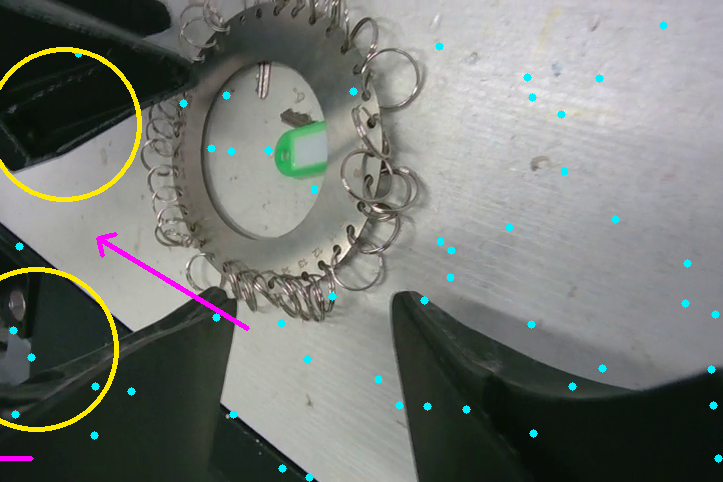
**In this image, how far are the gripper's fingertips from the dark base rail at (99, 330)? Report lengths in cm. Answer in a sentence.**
From the end effector fingertips to the dark base rail at (99, 330) it is 24.7 cm.

